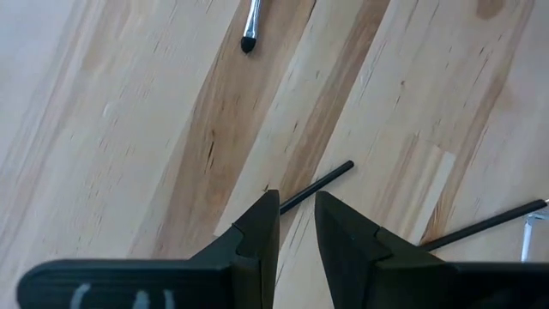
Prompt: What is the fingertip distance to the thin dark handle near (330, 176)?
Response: It's 7.6 cm.

